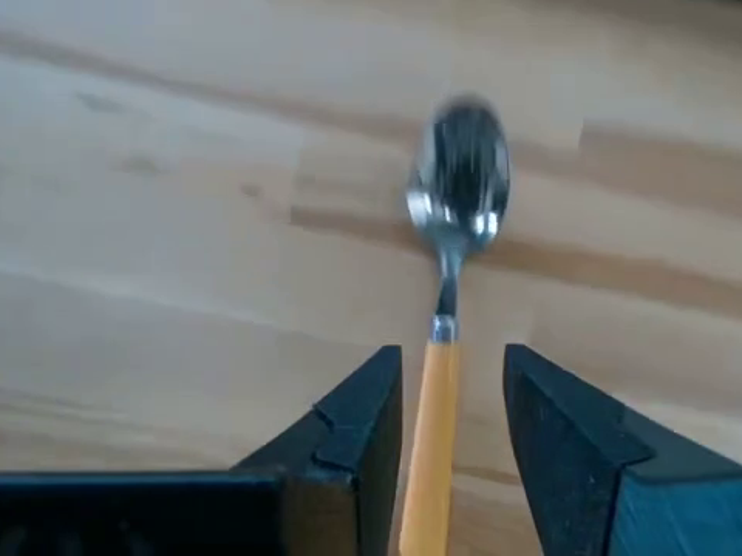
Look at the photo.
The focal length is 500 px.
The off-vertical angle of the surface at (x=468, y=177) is 81 degrees.
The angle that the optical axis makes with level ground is 89 degrees.
